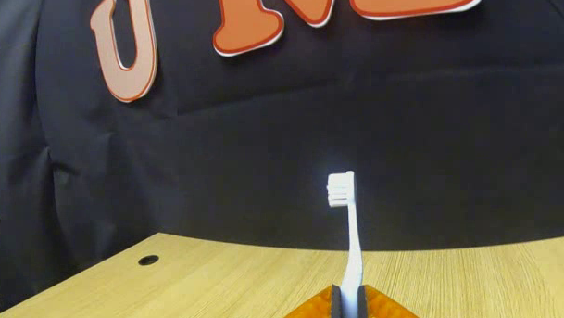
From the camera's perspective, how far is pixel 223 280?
0.471 metres

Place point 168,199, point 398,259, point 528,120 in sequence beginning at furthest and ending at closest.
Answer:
point 168,199 > point 398,259 > point 528,120

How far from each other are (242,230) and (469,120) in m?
0.461

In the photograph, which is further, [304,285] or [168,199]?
[168,199]

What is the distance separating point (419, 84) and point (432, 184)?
0.495 ft

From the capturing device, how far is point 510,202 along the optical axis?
0.306m

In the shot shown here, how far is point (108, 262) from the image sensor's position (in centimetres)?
62.1

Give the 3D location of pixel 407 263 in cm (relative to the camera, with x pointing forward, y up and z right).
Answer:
(38.8, -17.8, 17.9)

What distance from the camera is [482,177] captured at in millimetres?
314

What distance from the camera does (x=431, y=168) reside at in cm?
34.3

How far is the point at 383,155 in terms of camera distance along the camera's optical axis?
1.204ft

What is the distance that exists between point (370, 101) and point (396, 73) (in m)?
0.051

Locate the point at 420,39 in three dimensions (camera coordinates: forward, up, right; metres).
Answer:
(0.279, 0.153, 0.147)

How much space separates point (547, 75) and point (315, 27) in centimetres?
28.6

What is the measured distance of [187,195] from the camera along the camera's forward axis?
0.608m

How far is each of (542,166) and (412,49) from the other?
0.235 m

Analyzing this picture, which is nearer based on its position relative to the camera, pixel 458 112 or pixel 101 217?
pixel 458 112

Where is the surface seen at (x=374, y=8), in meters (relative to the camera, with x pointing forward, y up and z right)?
(0.284, 0.193, 0.095)

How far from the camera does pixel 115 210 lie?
751mm

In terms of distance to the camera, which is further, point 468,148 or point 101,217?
point 101,217

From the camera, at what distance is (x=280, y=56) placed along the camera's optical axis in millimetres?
371

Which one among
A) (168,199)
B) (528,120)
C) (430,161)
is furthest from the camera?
(168,199)

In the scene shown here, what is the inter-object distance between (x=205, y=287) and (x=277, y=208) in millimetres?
204
